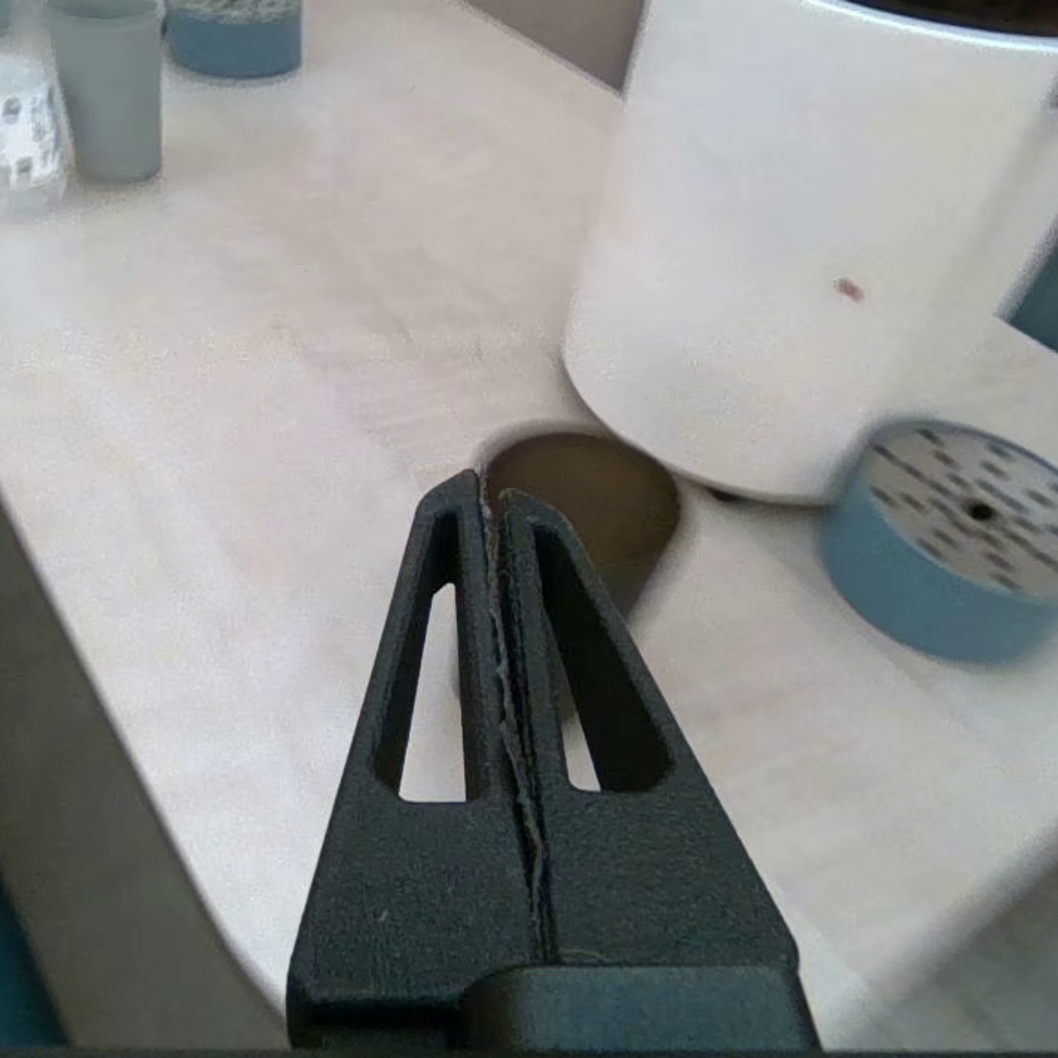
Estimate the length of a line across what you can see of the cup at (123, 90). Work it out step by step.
True span ≈ 6.7 cm
Edges: (62, 91), (159, 90)
Apparent span = sqrt((159 - 62)^2 + (91 - 90)^2) = 97 px
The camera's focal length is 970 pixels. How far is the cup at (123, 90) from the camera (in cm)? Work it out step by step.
Distance from the camera = focal length * true span / apparent span = 970 * 6.7 / 97 = 67.0 cm
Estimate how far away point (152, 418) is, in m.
0.547
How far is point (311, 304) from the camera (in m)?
0.647
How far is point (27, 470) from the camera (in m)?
0.507
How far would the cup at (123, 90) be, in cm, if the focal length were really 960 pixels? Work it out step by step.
Distance from the camera = focal length * true span / apparent span = 960 * 6.7 / 97 = 66.3 cm
